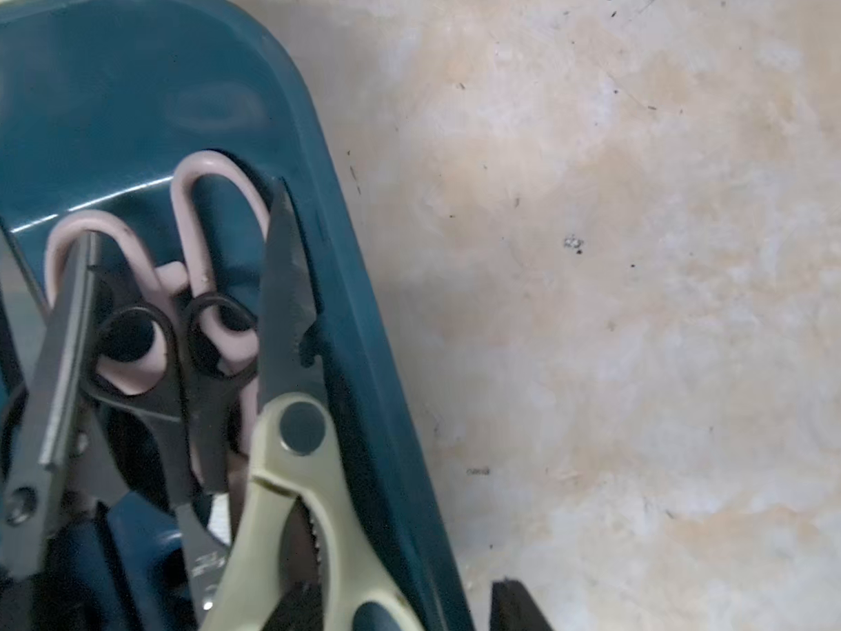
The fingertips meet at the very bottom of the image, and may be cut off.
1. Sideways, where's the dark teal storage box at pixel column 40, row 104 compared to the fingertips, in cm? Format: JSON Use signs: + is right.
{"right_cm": -10.6}
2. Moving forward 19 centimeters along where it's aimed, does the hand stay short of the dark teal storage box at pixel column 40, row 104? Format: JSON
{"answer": false}
